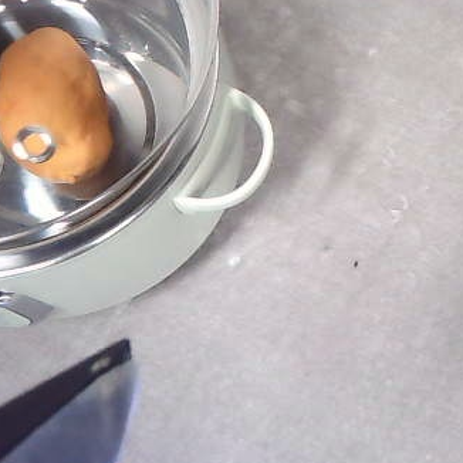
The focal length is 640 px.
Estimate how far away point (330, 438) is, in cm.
42.5
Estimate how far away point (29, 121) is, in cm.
35.8
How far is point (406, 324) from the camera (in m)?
0.445
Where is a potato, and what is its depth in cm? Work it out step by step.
Location: (51, 105)
Opposite edges: (28, 34), (72, 181)
Span in the image = sqrt((72 - 28)^2 + (181 - 34)^2) = 153 px
Real span ≈ 8.9 cm
Depth = focal length * real span / span in the image = 640 * 8.9 / 153 = 37.2 cm
